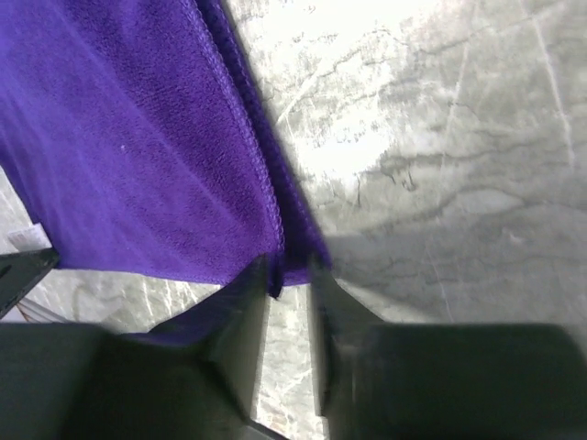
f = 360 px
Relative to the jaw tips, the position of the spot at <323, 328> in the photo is lower.
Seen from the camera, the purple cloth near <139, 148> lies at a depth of 6.8 inches.
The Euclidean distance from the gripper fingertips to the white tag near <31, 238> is 11.7 inches.
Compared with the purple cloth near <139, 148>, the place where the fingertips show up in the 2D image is lower.
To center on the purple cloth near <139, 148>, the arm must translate left.
